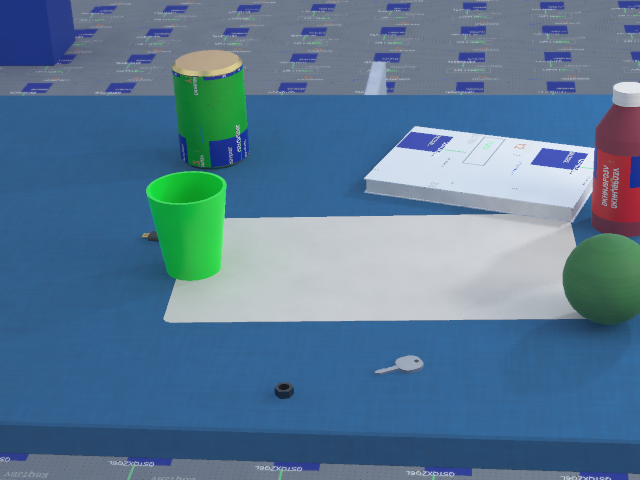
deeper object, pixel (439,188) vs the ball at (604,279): Pixel (439,188)
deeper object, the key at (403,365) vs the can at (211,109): The can
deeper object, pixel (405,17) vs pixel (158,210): Pixel (405,17)
